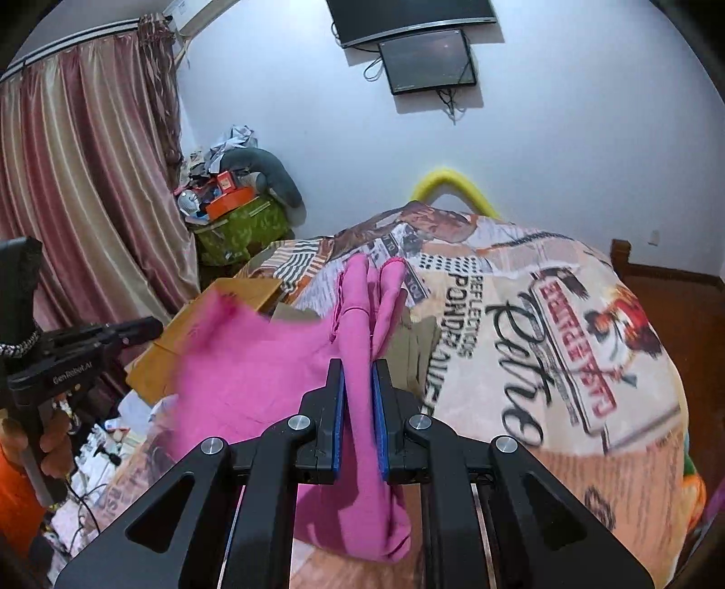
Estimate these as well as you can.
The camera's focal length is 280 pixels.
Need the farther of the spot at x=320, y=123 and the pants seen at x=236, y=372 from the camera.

The spot at x=320, y=123, I'd say.

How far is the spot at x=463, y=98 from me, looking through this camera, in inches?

It's roughly 37.4 in from the lens.

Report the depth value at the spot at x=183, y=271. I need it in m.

Estimated at 1.488 m.

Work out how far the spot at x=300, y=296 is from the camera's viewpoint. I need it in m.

It's roughly 0.661 m from the lens.

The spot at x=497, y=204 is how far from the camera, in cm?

Around 120.6 cm.

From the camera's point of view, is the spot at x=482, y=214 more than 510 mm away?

Yep

